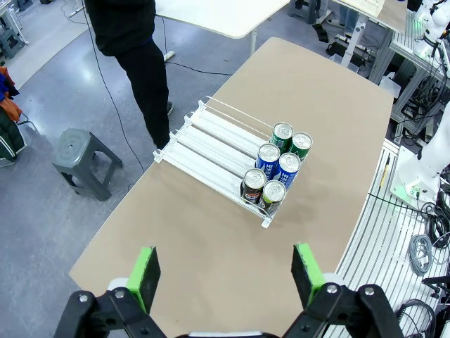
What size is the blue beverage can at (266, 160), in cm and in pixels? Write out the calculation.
Actual size ≈ 7.1 cm
Edges: (263, 171), (272, 143)
Apparent size = √((272 − 263)² + (171 − 143)²) = 29 px
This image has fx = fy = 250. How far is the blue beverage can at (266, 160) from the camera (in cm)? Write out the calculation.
Depth = focal length × actual size / apparent size = 250 × 7.1 / 29 = 61.2 cm
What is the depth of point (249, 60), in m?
0.925
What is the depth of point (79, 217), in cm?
155.2
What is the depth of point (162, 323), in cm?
53.5
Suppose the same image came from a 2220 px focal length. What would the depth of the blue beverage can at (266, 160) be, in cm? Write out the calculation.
Depth = focal length × actual size / apparent size = 2220 × 7.1 / 29 = 543.5 cm
